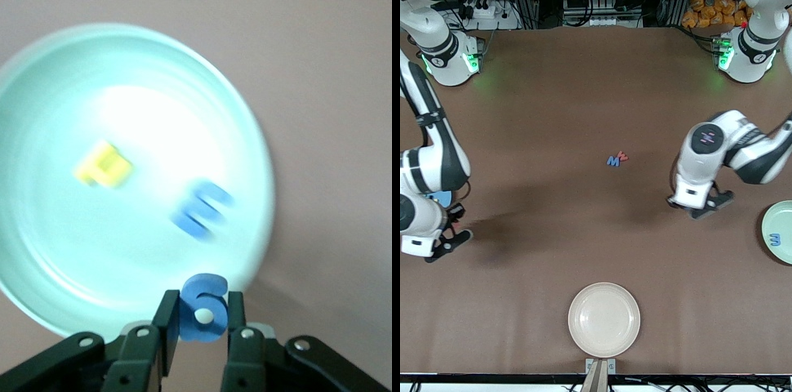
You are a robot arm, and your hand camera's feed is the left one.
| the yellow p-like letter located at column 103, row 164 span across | 3.0cm. |
